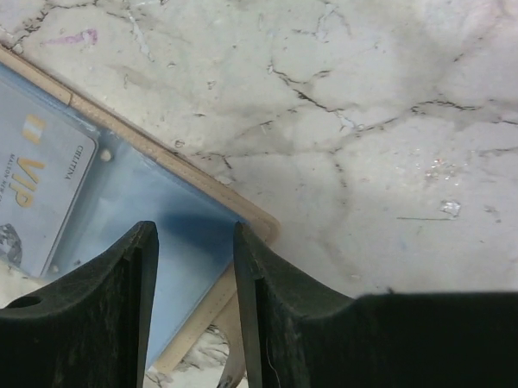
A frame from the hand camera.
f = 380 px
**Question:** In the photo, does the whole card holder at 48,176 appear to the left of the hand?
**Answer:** yep

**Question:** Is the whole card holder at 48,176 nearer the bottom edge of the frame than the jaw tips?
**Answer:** nope

